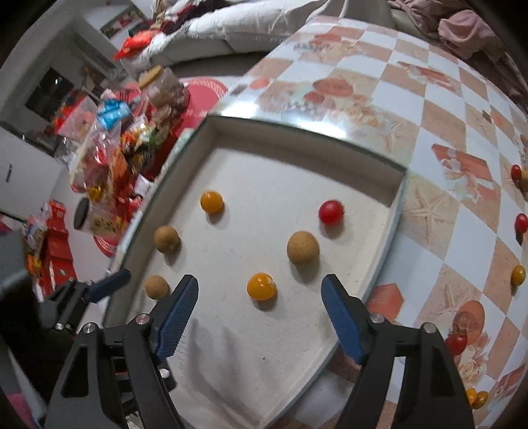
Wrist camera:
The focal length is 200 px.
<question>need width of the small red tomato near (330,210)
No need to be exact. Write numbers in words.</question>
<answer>Two centimetres.</answer>
